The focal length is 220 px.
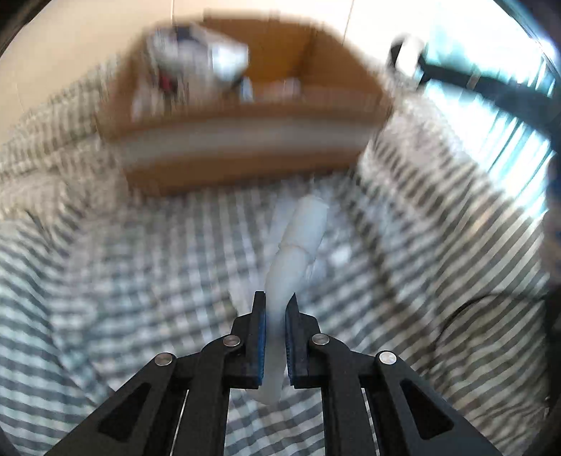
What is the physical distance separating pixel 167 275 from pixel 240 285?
68 millimetres

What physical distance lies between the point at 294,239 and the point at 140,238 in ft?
0.530

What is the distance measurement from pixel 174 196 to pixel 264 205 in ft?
0.348

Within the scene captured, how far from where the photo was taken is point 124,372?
0.378 feet

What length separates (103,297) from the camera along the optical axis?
0.449 feet

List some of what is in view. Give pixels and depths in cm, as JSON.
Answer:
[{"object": "checked blanket", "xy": [102, 283], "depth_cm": 14.5}]

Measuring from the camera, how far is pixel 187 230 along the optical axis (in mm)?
209

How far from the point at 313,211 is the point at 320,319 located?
3.86 inches

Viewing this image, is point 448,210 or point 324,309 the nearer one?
point 324,309

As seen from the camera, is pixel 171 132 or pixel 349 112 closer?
pixel 171 132

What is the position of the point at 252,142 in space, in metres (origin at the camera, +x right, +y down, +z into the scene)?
(-0.024, -0.075, 0.181)

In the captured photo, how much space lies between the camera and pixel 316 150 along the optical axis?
0.713 ft

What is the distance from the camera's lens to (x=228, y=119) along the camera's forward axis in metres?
0.148

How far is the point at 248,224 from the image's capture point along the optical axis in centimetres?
22.3

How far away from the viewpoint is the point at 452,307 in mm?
165

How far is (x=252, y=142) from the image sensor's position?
0.181 m

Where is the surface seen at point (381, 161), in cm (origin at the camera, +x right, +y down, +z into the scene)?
(15.6, -10.3, 30.2)

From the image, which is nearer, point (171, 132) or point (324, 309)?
point (171, 132)
